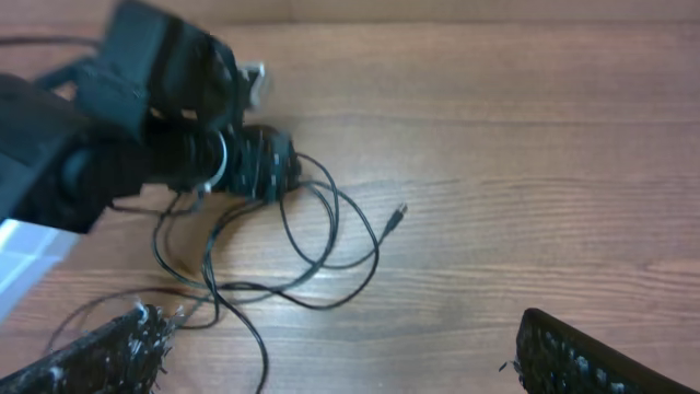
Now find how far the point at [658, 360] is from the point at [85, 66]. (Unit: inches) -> Roughly 26.3 in
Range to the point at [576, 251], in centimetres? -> Roughly 47.4 cm
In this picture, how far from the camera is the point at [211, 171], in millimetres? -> Roughly 302 mm
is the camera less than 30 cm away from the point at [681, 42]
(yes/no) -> No
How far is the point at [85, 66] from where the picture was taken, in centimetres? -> Roughly 22.4 cm
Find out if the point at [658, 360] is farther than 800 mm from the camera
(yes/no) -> No
